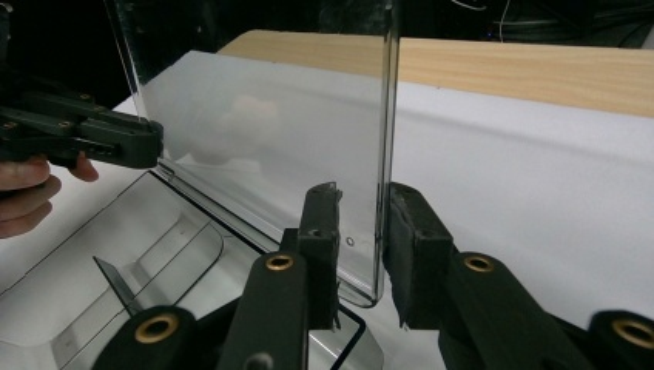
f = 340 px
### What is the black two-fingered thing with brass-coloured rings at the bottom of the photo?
A robot gripper

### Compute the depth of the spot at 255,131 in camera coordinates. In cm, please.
Around 13.2 cm

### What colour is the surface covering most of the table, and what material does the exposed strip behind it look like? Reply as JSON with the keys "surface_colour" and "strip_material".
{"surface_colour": "white", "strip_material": "wood"}

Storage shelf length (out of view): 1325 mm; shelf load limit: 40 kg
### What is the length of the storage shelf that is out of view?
1325 mm

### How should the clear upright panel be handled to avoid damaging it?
Hold it gently by its edge and avoid squeezing or bending it.

